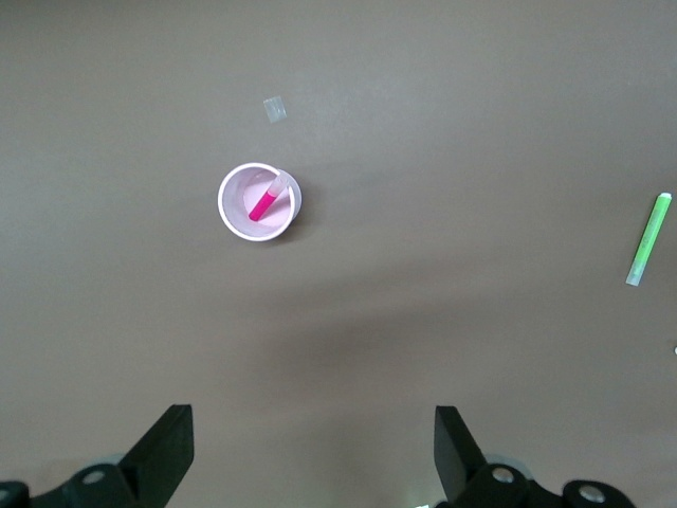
**How far forward must the end effector still travel before its fingertips draw level with the pink marker?**
31.9 cm

**Which side of the fingers is the pink marker on, and how far over?**
left: 6.3 cm

